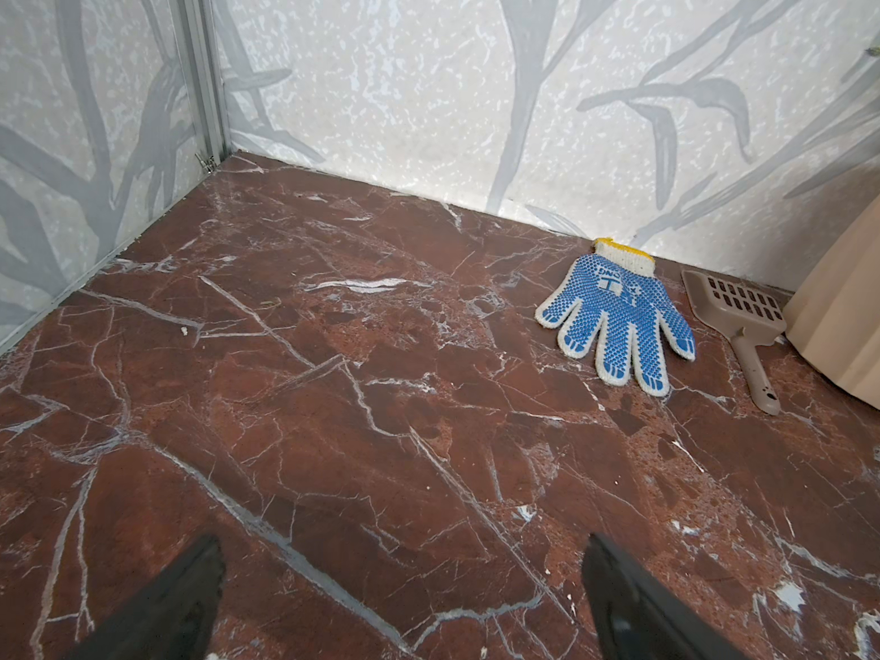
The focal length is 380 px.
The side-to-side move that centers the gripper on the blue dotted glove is 22.5 centimetres to the right.
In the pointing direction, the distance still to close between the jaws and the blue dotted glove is 31.3 centimetres.
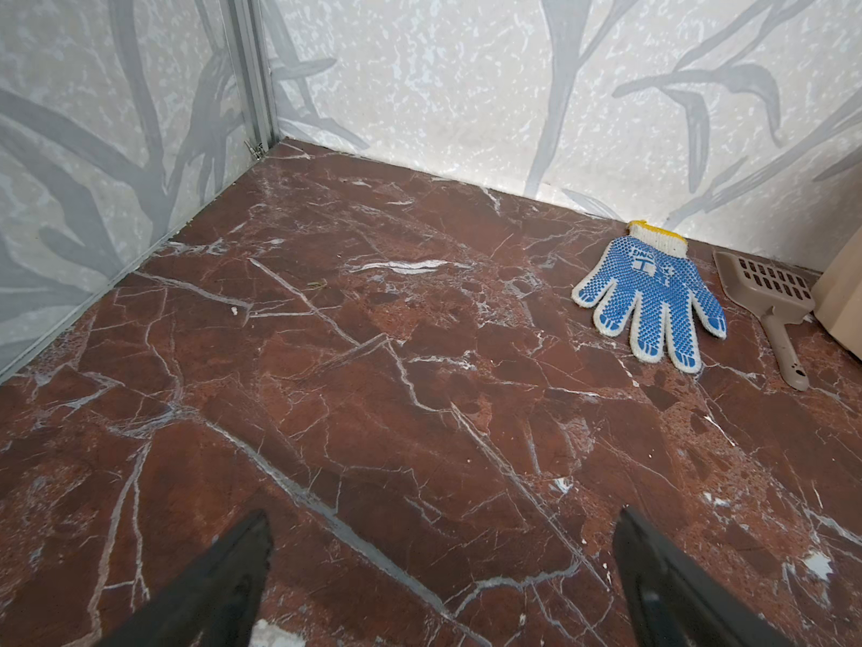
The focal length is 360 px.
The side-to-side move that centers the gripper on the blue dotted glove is 23.0 centimetres to the right.
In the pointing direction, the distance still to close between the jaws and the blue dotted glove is 31.9 centimetres.
